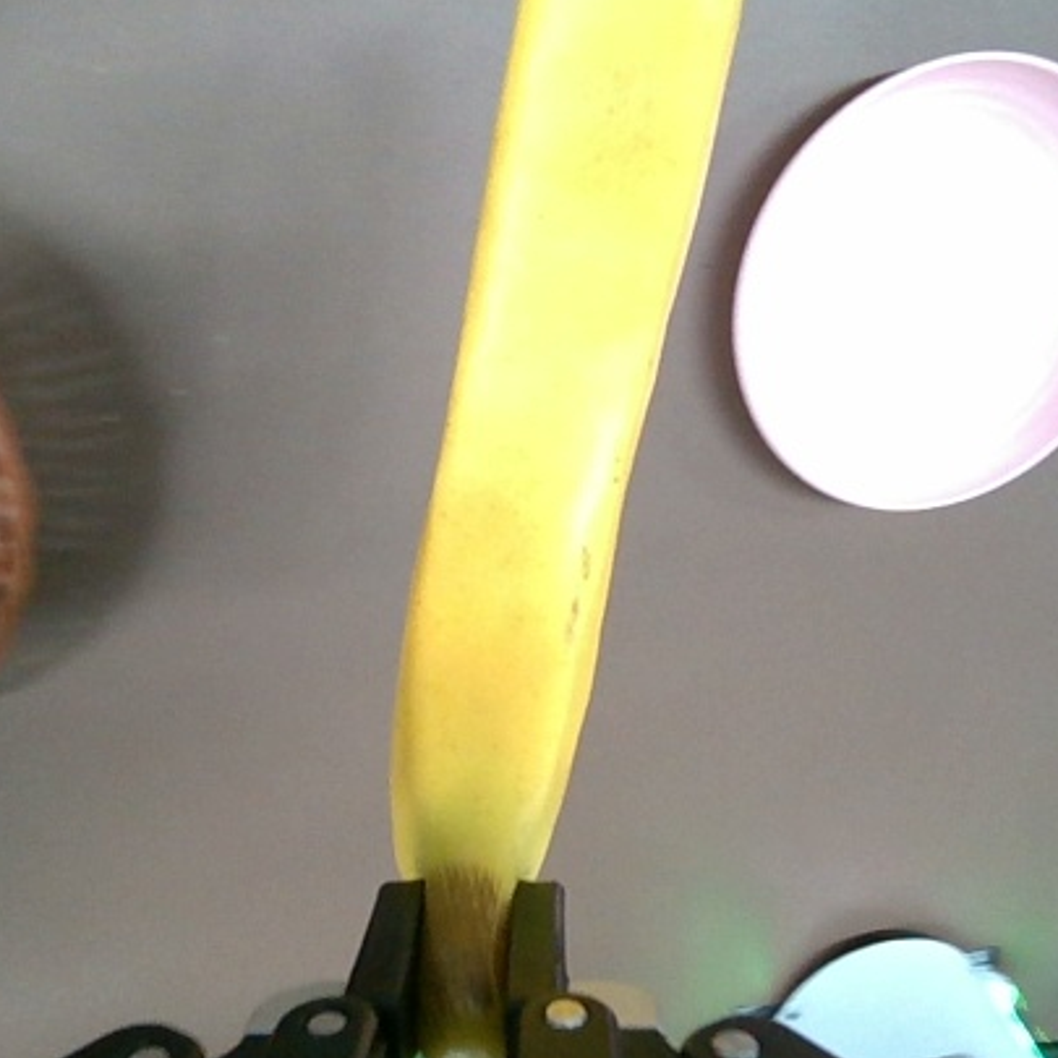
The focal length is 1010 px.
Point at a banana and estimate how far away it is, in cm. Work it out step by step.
Position in the image: (625, 30)
Edges: (438, 470), (620, 506)
Apparent span = sqrt((620 - 438)^2 + (506 - 470)^2) = 186 px
Real span ≈ 2.8 cm
Depth = focal length * real span / apparent span = 1010 * 2.8 / 186 = 15.2 cm
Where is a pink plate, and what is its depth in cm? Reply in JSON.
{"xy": [952, 265], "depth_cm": 44.9}
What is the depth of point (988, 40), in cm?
42.0
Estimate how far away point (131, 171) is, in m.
0.388
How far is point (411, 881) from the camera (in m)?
0.158
